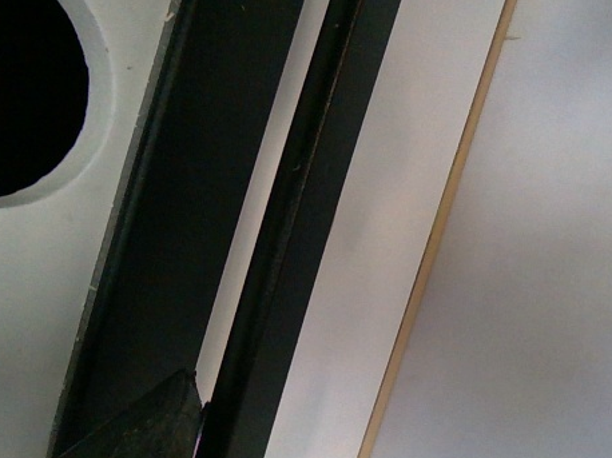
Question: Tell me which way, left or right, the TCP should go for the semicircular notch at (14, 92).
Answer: left

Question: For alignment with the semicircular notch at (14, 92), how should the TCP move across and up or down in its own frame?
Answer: Move 6.3 cm to the left and 5.6 cm up.

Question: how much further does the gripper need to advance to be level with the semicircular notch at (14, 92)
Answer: 0.8 cm or so.

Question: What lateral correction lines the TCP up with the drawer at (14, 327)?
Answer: Something like 6.6 cm to the left.

